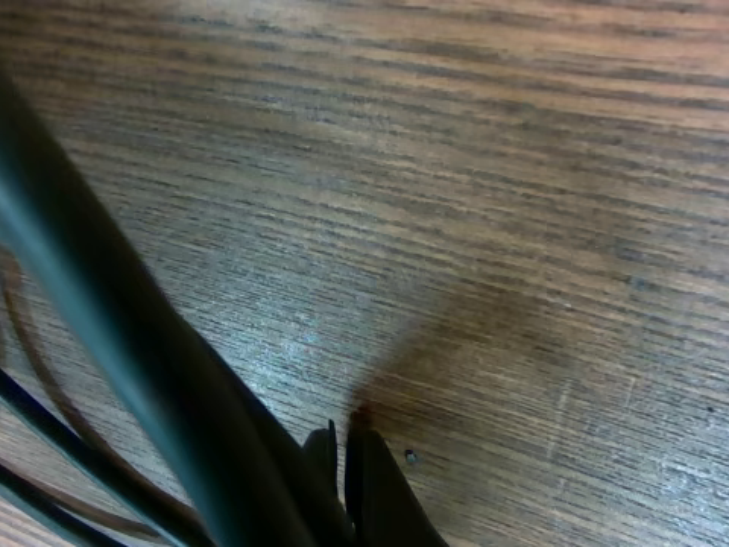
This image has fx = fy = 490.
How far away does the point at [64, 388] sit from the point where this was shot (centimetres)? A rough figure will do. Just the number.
12

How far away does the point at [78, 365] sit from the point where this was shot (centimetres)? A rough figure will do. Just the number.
12

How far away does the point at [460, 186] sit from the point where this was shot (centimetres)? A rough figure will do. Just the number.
8

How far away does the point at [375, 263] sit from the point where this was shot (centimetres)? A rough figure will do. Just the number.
9

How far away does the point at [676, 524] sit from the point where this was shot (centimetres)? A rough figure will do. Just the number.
9

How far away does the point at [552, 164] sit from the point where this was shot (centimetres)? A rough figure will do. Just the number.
7

